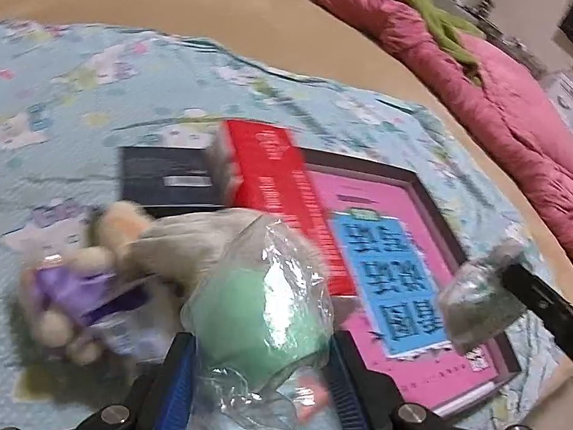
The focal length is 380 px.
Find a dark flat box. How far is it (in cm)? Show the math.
Location: (168, 179)
Opposite edges: (118, 181), (212, 181)
Size in pixels = 212 - 118 = 94 px
Actual size ≈ 7.1 cm
Depth = focal length * actual size / size in pixels = 380 * 7.1 / 94 = 28.7 cm
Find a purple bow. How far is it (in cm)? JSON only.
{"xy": [79, 301], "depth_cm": 18.2}
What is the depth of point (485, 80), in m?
0.94
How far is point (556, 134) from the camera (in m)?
0.82
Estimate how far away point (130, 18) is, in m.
0.55
